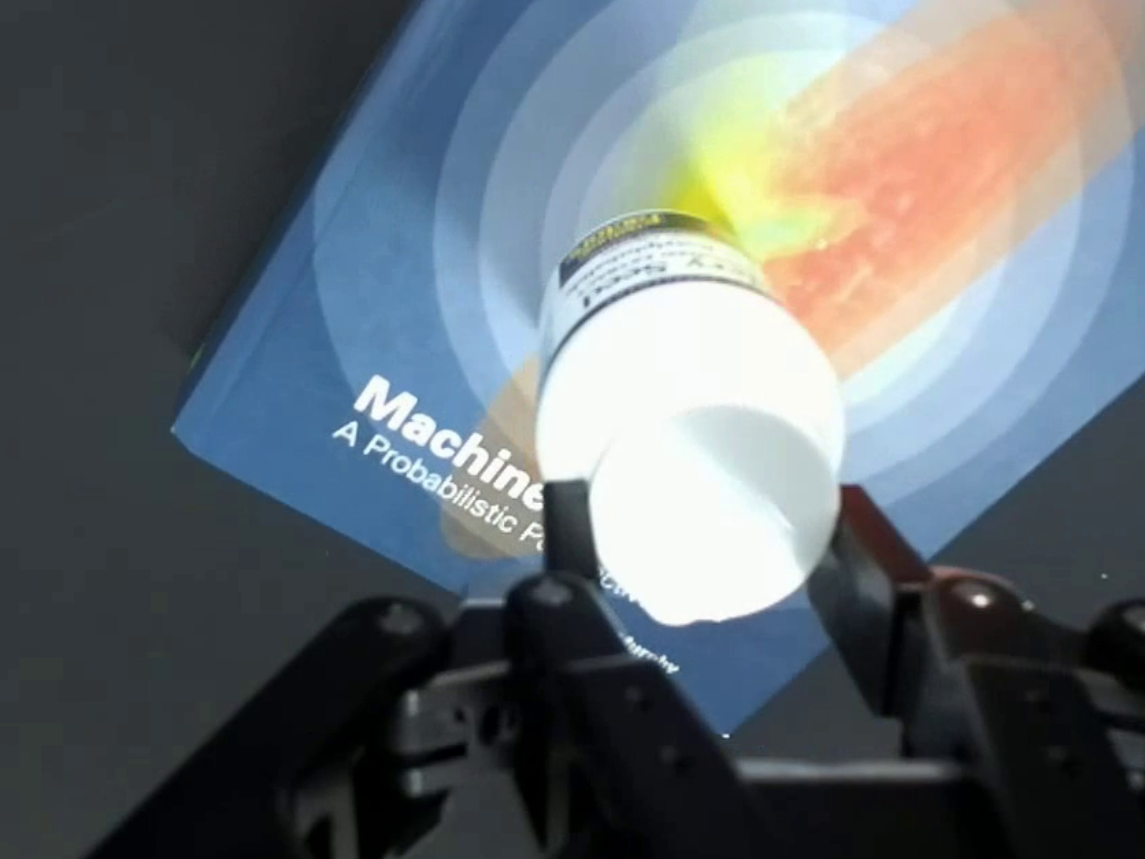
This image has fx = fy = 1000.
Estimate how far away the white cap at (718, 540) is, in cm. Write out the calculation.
Real size ~ 3.6 cm
Opposite edges: (703, 407), (727, 618)
Size in the image = sqrt((727 - 703)**2 + (618 - 407)**2) = 212 px
Distance = focal length * real size / size in the image = 1000 * 3.6 / 212 = 17.0 cm
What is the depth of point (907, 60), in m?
0.229
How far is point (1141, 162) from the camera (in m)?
0.240
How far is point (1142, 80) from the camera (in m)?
0.230
